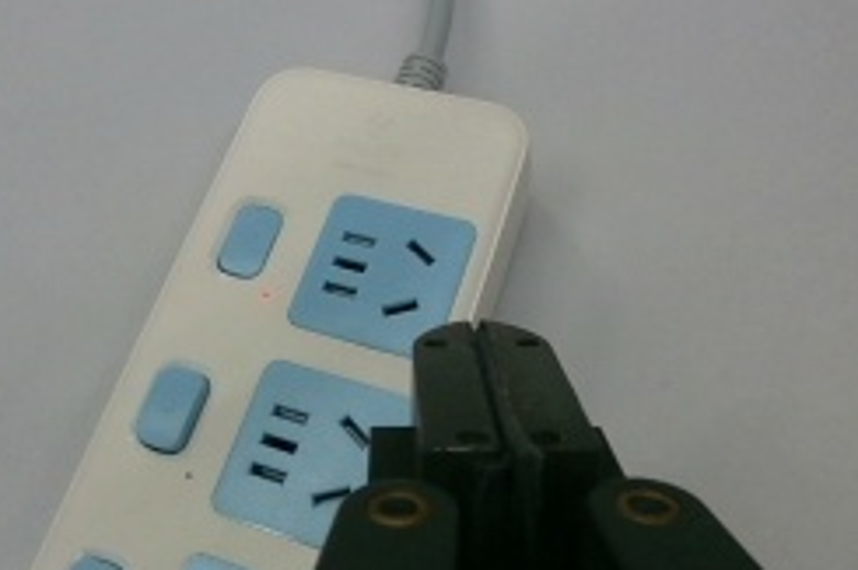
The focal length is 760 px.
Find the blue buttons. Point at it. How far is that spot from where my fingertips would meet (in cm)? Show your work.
Where the fingertips would meet: pixel (478, 383), depth ≈ 11.4 cm
Blue buttons: pixel (169, 403), depth ≈ 16.0 cm
Forward = object depth − fingertip depth = 16.0 − 11.4 = 4.6 cm
Right of the fingertips ≈ -6.1 cm
Down from the fingertips ≈ 0.8 cm
Distance = √(forward² + right² + down²) = √(4.6² + (-6.1)² + 0.8²) = 7.7 cm
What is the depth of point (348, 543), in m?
0.068
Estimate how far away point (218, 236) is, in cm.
17.7
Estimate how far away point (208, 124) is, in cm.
22.7
